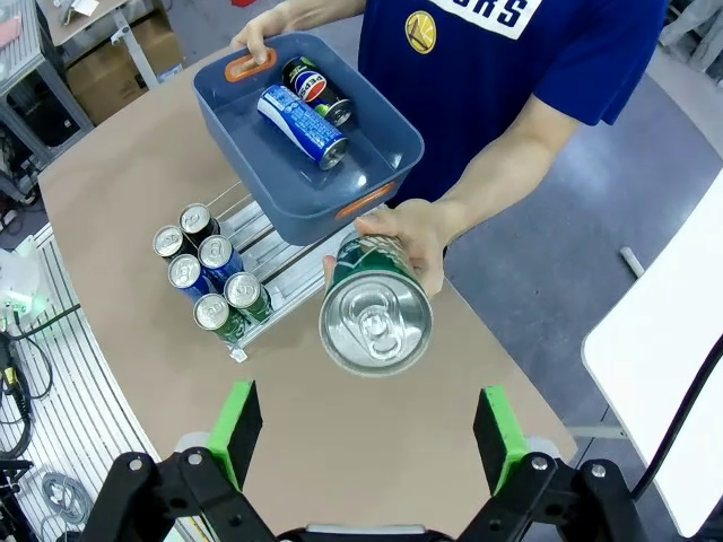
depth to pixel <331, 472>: 610mm
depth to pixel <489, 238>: 1723mm
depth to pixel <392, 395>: 650mm
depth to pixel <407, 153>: 491mm
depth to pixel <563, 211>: 1781mm
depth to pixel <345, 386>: 651mm
